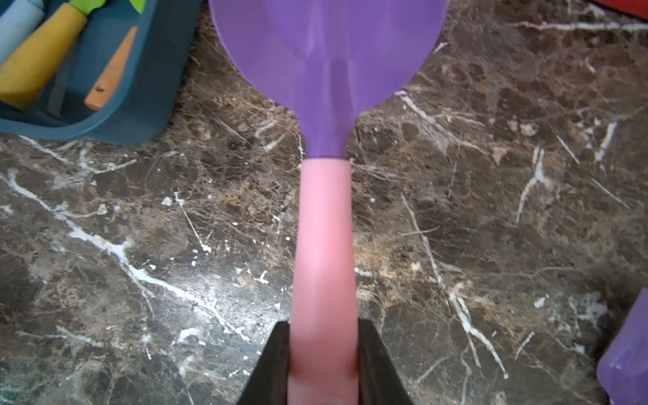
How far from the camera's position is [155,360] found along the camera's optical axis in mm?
221

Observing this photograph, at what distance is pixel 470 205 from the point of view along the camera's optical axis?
0.221m

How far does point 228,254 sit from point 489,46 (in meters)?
0.313

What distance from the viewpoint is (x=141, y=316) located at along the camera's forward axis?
22.3cm

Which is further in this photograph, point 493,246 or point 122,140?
point 493,246

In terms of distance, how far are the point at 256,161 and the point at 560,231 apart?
0.947ft

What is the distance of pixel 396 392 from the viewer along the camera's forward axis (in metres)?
0.062

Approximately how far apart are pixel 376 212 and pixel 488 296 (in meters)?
0.122

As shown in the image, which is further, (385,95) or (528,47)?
(528,47)

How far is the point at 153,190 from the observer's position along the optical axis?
22.8cm

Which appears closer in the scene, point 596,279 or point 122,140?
point 122,140

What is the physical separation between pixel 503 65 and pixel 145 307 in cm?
40.2

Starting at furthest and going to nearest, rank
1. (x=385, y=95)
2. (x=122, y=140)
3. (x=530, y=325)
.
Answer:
(x=530, y=325), (x=122, y=140), (x=385, y=95)

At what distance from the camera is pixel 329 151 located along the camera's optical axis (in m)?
0.076

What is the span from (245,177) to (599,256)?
332mm

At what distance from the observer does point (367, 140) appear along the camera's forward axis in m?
0.226

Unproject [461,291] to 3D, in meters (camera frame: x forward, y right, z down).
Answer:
(0.217, 0.124, 0.075)

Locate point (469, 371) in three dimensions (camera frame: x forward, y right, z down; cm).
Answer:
(21.4, 12.9, 13.9)

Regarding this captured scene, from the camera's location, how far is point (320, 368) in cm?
7.2

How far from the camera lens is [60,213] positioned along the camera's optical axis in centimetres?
22.9

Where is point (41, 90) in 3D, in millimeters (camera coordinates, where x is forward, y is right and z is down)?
(222, -266, -98)

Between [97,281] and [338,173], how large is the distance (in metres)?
0.276

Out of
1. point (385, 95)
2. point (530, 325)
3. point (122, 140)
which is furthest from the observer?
point (530, 325)
